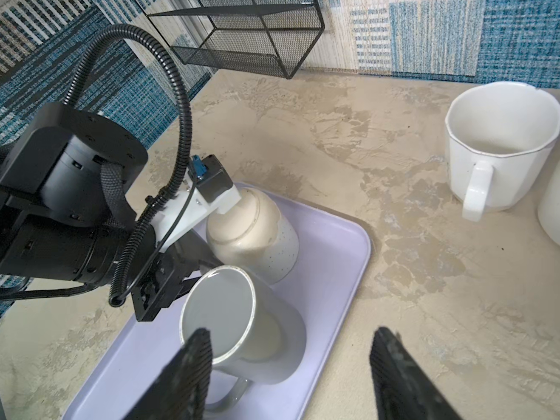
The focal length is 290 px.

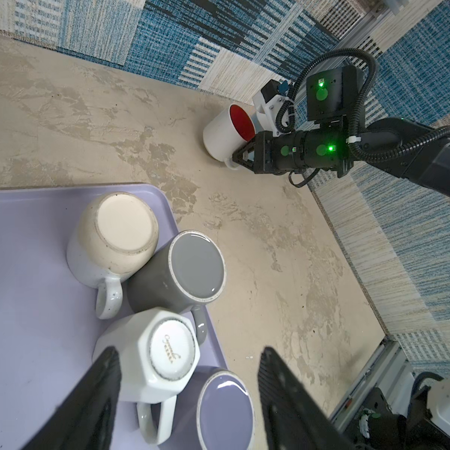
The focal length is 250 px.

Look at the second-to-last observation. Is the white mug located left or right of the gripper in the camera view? right
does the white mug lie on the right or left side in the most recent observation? left
